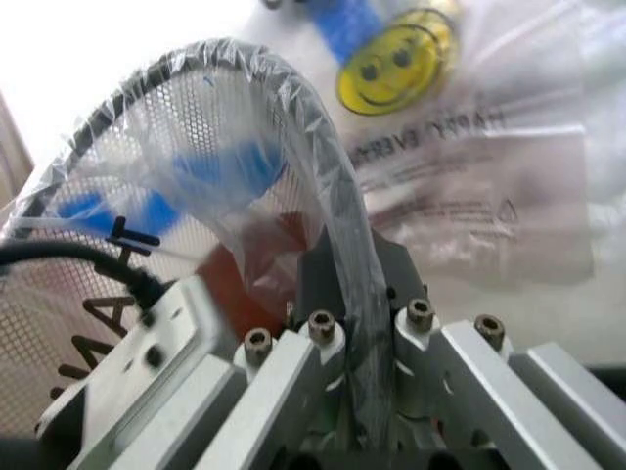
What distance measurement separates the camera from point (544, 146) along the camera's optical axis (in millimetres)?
238

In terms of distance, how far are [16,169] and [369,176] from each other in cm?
63.8

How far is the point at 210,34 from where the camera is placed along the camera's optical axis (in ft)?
1.391

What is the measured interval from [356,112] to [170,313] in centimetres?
26.8

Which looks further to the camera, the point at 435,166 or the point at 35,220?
the point at 435,166

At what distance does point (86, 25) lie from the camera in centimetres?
53.1

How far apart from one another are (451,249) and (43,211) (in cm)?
33.0

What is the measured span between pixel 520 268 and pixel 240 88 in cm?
25.9

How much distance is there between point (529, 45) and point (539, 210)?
0.093 metres

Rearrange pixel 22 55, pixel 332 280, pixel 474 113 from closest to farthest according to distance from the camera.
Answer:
pixel 332 280 < pixel 474 113 < pixel 22 55

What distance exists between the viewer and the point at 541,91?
0.763ft

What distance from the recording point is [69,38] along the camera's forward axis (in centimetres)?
55.7

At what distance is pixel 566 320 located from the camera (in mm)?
345

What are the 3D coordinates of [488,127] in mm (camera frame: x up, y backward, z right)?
(70, -266, 152)

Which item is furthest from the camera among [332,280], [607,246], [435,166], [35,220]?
[435,166]

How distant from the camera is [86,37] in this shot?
0.539 m

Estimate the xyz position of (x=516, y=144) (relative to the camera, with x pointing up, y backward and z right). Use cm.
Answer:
(5.6, -25.2, 16.6)

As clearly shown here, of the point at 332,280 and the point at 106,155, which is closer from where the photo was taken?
the point at 332,280

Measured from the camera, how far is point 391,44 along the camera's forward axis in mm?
311

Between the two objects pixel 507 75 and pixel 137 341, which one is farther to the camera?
pixel 507 75

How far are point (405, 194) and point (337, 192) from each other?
0.255 m

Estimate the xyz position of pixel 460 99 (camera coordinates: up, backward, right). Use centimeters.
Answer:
(9.2, -28.1, 13.4)

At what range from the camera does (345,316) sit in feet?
0.323
